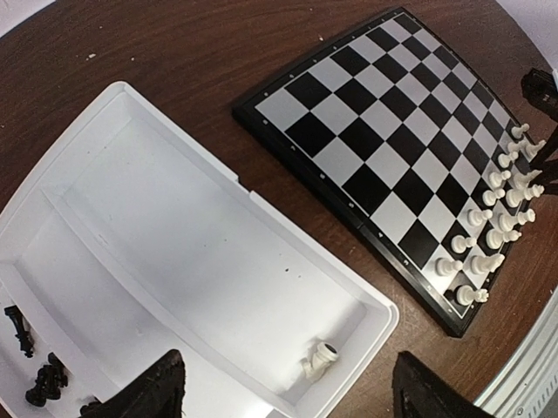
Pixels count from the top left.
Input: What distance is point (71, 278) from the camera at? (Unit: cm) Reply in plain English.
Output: Point (71, 278) lies at roughly 19.0 cm from the camera.
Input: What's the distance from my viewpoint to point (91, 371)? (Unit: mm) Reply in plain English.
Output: Point (91, 371) sits 168 mm from the camera.
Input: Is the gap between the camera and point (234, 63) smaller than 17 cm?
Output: Nope.
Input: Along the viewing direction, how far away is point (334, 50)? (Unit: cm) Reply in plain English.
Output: The camera sees point (334, 50) at a depth of 25.7 cm.
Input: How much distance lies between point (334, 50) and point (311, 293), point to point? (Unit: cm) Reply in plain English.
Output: Measured point to point, point (334, 50) and point (311, 293) are 22.9 cm apart.
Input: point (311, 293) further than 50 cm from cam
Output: Nope.
